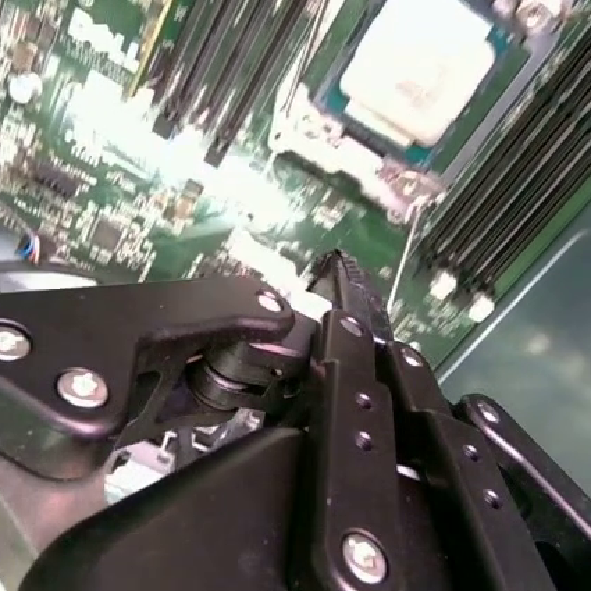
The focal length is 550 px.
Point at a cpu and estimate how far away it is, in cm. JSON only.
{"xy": [423, 71], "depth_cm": 19.4}
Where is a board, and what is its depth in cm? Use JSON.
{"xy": [228, 209], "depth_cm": 23.2}
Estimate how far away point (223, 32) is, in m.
0.194
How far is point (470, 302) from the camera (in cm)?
23.7
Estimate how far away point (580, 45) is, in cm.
19.4
